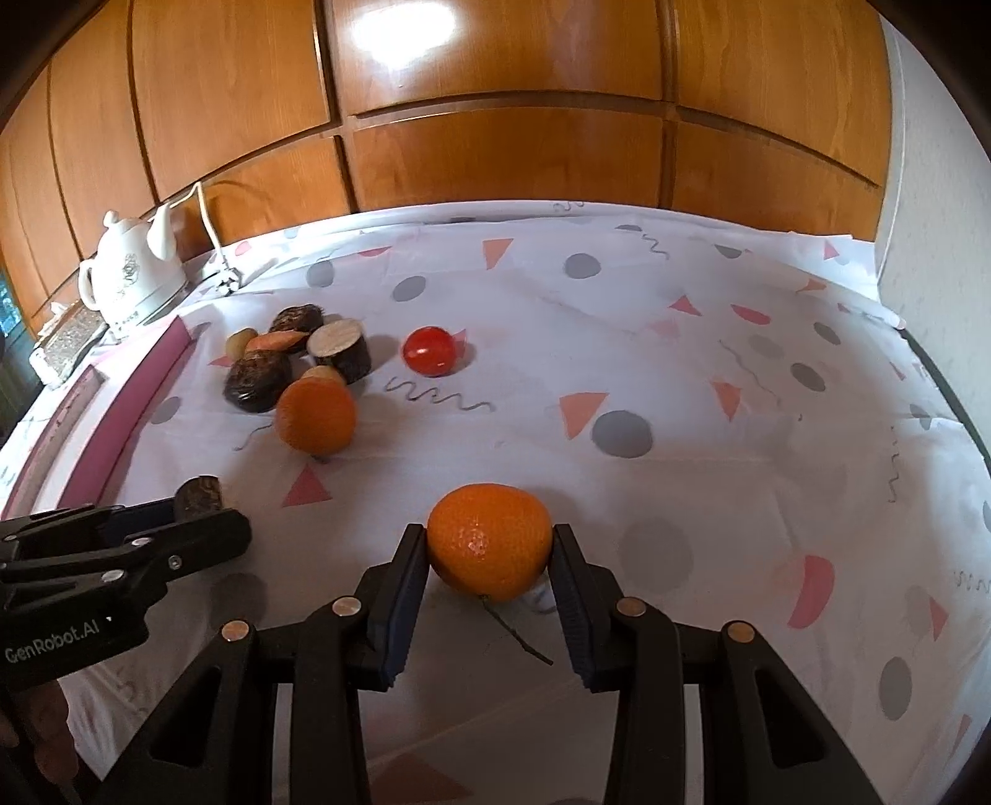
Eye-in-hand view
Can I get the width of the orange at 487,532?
It's about 0.037 metres across.
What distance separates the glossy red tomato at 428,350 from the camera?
It's about 0.201 metres away.
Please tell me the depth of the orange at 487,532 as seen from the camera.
Roughly 0.103 metres.
